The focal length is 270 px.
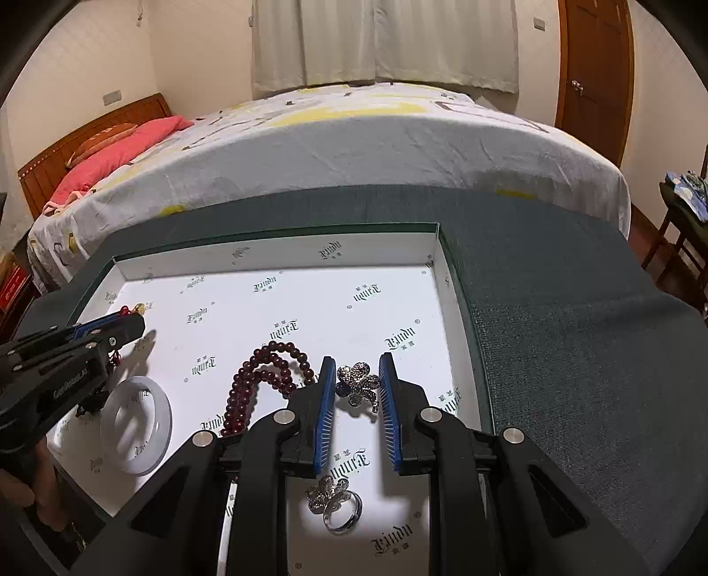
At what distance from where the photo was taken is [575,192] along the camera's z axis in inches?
11.85

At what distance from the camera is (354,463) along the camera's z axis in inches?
4.26

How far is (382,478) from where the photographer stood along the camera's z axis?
0.336 feet

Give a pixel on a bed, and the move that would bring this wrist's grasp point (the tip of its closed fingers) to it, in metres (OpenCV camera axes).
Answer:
(354, 146), offset (-0.005, -0.237, 0.193)

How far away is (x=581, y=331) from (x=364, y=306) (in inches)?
6.16

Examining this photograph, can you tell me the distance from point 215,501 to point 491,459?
79 millimetres

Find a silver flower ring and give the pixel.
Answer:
(336, 503)

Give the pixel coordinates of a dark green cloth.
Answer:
(575, 355)

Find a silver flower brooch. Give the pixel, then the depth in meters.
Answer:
(359,383), 0.120 meters

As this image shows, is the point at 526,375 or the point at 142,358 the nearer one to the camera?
the point at 526,375

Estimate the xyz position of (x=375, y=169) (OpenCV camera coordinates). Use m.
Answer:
(0.024, -0.171, 0.335)

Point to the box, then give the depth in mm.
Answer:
(275, 246), 191 mm

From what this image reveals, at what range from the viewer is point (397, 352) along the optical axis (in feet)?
0.484

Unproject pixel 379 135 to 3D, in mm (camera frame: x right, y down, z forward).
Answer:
(28, -213, 311)

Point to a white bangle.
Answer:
(136, 424)

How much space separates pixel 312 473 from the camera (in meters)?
0.063

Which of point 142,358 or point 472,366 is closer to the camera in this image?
point 472,366

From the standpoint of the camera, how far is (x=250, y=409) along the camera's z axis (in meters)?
0.128

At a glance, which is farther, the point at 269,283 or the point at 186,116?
the point at 186,116

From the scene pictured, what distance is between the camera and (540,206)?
0.964ft

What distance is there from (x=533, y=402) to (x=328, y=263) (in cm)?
16.4

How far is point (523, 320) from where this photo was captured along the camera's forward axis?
15.6 cm

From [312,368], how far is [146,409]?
12.0cm
